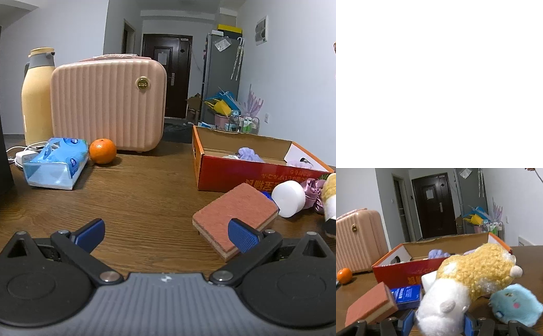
Which is closest to the camera between the small blue packet near [406, 296] and the yellow-and-white plush toy near [468, 281]?
A: the small blue packet
B: the yellow-and-white plush toy
B
How far away from the viewer does the light blue plush toy near [516, 305] sit?
A: 4 in
B: 7 in
C: 2 in
D: 1 in
B
What's the depth to the open red cardboard box near [396, 272]?
A: 13 in
B: 3 in
C: 7 in
D: 2 in
A
Could you figure out which of the terracotta scouring sponge near [370, 305] and the point at [398, 329] is farther away?
A: the point at [398, 329]
B: the terracotta scouring sponge near [370, 305]
B
Pick the nearer of the point at [401, 335] and the point at [390, 218].
A: the point at [390, 218]
B: the point at [401, 335]
B
Camera distance of the point at [410, 288]?
A: 11 in
B: 5 in
A
what depth is the point at [432, 227] at
A: 193 in
B: 98 in
A
Is the point at [448, 206] in excess of 80 in from the lens?
A: Yes
B: No
A
